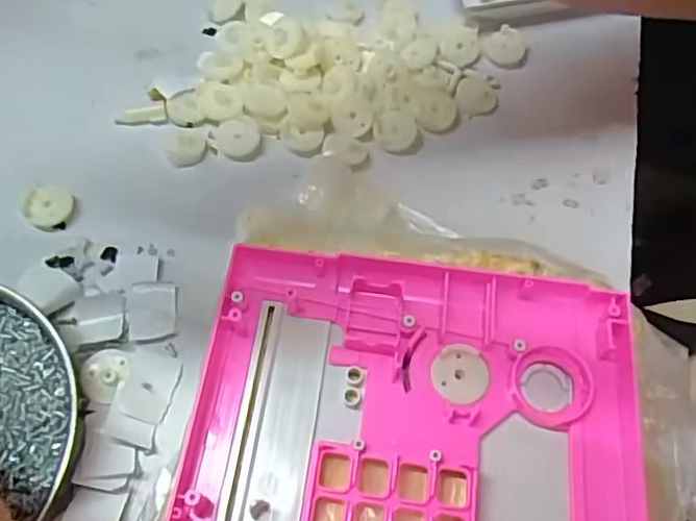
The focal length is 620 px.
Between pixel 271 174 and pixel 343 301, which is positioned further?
pixel 271 174

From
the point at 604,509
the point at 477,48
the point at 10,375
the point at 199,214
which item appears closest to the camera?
the point at 604,509

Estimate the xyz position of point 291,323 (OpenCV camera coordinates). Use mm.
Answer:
(-24, 26, 256)

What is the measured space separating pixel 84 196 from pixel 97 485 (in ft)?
0.477

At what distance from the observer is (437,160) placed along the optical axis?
0.337m

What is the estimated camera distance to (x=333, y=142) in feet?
1.096

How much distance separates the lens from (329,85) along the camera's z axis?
344 millimetres

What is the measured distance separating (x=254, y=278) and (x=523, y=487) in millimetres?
134

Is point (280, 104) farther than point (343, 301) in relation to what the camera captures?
Yes

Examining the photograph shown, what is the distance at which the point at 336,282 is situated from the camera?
0.854 feet

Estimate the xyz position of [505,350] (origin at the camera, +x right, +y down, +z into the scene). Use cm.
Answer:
(6.4, 3.7, 25.1)

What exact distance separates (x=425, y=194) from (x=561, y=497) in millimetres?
159

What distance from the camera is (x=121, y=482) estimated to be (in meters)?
0.249

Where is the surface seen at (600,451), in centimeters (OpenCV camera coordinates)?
(9.7, 7.3, 23.6)

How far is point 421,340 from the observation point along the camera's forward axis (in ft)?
0.830

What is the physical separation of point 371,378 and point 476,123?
0.173 meters

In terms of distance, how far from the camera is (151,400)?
268 millimetres

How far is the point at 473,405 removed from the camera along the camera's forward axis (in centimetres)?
24.1

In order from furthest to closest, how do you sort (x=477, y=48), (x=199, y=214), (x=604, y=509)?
(x=477, y=48)
(x=199, y=214)
(x=604, y=509)

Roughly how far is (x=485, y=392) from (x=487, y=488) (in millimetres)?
36

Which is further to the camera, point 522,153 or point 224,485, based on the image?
point 522,153

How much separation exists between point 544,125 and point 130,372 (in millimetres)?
256

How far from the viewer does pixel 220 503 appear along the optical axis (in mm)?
224
